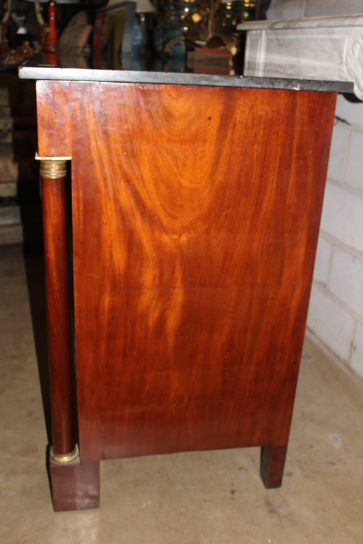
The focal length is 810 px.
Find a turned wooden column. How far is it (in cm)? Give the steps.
Location: (57, 306)
Opposite edges: (51, 158), (64, 460)
Apparent size = sqrt((64 - 51)^2 + (460 - 158)^2) = 302 px
Actual size: about 61.2 cm
Depth = focal length * actual size / apparent size = 810 * 61.2 / 302 = 164.1 cm
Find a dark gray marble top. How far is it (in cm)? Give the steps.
Location: (166, 76)
Opposite edges: (19, 68), (351, 87)
Apparent size = sqrt((351 - 19)^2 + (87 - 68)^2) = 333 px
Actual size: about 59.7 cm
Depth = focal length * actual size / apparent size = 810 * 59.7 / 333 = 145.2 cm
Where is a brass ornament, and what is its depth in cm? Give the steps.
Location: (53, 166)
Opposite edges: (40, 165), (65, 168)
Apparent size = sqrt((65 - 40)^2 + (168 - 165)^2) = 25 px
Actual size: about 4.7 cm
Depth = focal length * actual size / apparent size = 810 * 4.7 / 25 = 152.3 cm
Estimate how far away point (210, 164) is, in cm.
154.8
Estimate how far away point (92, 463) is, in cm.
175.5
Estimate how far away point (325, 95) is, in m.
1.544
